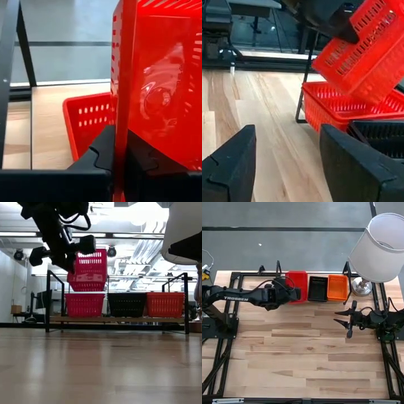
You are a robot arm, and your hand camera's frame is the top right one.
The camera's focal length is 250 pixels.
Question: How far into the scene is the surface at 203,87, counting from the camera?
Answer: 52.7 centimeters from the camera.

Question: Depth reading at the surface at 270,87?
Answer: I'd estimate 59.7 centimeters.

Question: Please tell me the depth of the surface at 233,192 as seen from the camera.
Answer: About 6.1 centimeters from the camera.

Question: Please compute the straight-line distance between the surface at 233,192 and the surface at 203,87.
Answer: Roughly 51.3 centimeters.

Question: Is the surface at 329,117 farther from the camera than the surface at 240,107? (yes/no)
Answer: No.

